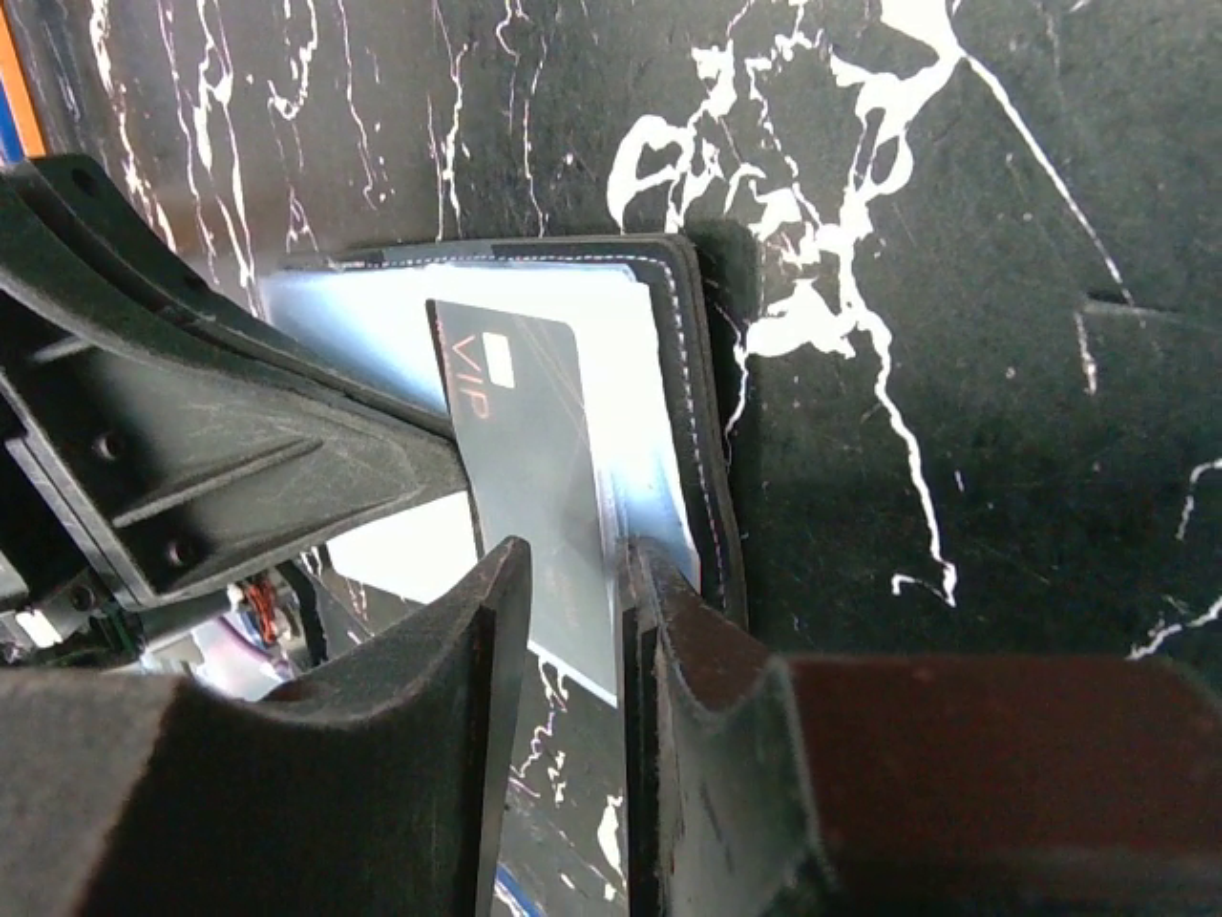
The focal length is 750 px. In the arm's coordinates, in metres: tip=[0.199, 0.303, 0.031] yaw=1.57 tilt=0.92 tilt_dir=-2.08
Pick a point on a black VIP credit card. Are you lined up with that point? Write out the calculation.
Black VIP credit card: at (510, 371)
Going straight down, the gripper lands at: (596, 538)
Offset right in the image ~ -0.025 m
Offset up in the image ~ 0.030 m
Image right, in the arm's axes = (cos(yaw), sin(yaw)) = (cos(1.57), sin(1.57)) = (0.001, 1.000)
Image up, in the arm's axes = (-sin(yaw), cos(yaw)) = (-1.000, 0.001)
Move = offset right * image right + offset up * image up = -0.025 * (0.001, 1.000) + 0.030 * (-1.000, 0.001) = (-0.030, -0.025) m
New position = tip + move = (0.199, 0.303) + (-0.030, -0.025) = (0.169, 0.278) m
Distance to move = sqrt((-0.030)**2 + (-0.025)**2) = 0.039 m
Lined up (within 0.02 m)? 0.039 >= 0.02, so no
